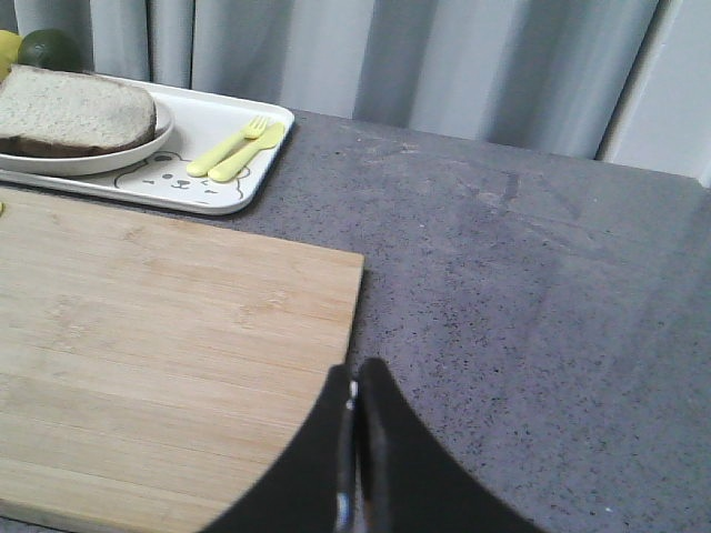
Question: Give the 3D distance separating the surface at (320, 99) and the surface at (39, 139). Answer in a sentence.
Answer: The distance separating the surface at (320, 99) and the surface at (39, 139) is roughly 37.1 centimetres.

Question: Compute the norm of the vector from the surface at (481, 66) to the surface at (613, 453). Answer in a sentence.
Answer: A string stretched from the surface at (481, 66) to the surface at (613, 453) would measure 50.2 centimetres.

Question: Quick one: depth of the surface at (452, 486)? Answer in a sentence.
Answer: Along the camera's viewing axis, the surface at (452, 486) is 6.9 centimetres out.

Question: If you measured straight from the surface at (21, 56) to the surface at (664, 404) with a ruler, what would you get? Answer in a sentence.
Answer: Going straight from the surface at (21, 56) to the surface at (664, 404) covers 69.4 centimetres.

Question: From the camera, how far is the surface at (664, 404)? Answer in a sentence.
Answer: The distance between the lens and the surface at (664, 404) is 36.1 centimetres.

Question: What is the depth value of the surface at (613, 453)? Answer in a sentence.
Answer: Relative to the camera, the surface at (613, 453) sits at a depth of 32.1 centimetres.

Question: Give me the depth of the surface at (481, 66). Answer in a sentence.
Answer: Along the camera's viewing axis, the surface at (481, 66) is 68.2 centimetres out.

